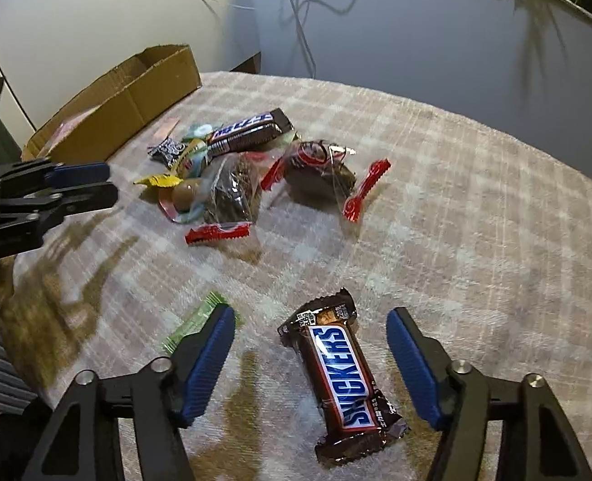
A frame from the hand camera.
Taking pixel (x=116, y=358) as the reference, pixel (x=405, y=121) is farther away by 88mm.
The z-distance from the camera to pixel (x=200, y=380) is 75mm.
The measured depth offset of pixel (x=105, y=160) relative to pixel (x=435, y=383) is 203mm.
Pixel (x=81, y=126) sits 217mm from the camera.
